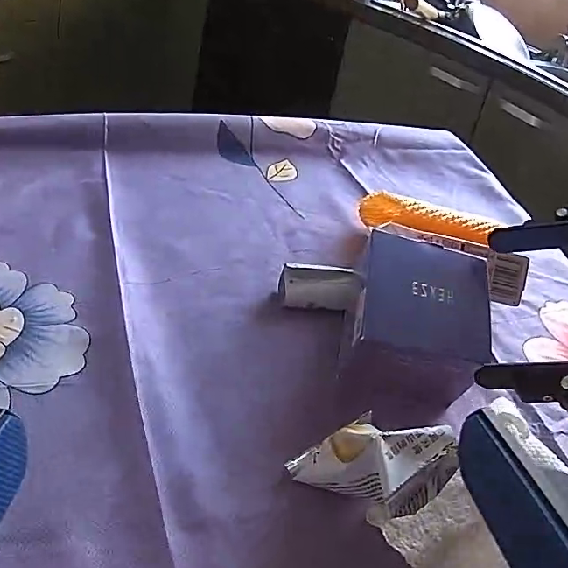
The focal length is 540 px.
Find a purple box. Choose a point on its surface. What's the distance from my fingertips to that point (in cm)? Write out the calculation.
Where the fingertips would meet: at (240, 409), depth ≈ 13.1 cm
Purple box: at (418, 324), depth ≈ 27.5 cm
Ahead = object depth - fingertip depth = 27.5 - 13.1 = 14.4 cm
Right of the fingertips ≈ 9.4 cm
Down from the fingertips ≈ -0.5 cm
Distance = sqrt(ahead^2 + right^2 + down^2) = sqrt(14.4^2 + 9.4^2 + (-0.5)^2) = 17.2 cm
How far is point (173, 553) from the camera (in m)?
0.21
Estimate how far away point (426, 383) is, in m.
0.29
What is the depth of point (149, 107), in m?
2.01
